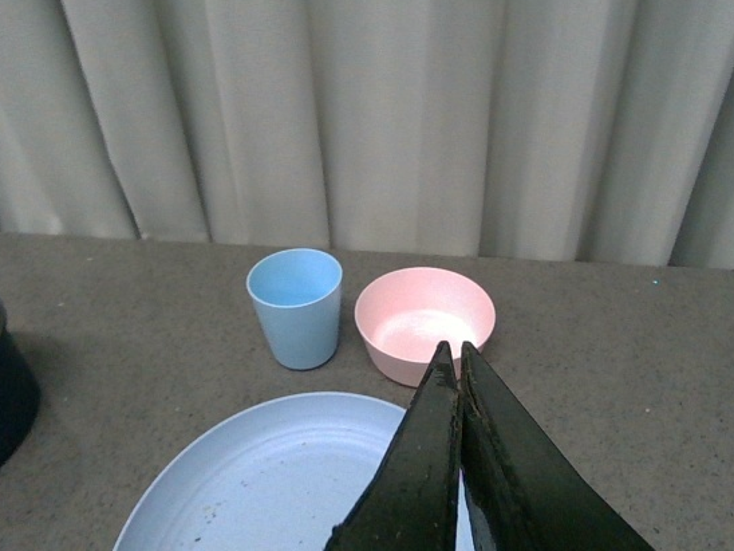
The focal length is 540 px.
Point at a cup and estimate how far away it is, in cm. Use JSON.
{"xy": [295, 283], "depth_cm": 47.9}
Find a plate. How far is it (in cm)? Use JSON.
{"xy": [273, 476], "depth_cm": 36.8}
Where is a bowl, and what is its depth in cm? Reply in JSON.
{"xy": [414, 309], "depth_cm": 51.5}
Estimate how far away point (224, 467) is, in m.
0.368
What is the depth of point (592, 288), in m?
0.560
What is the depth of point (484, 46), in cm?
49.2
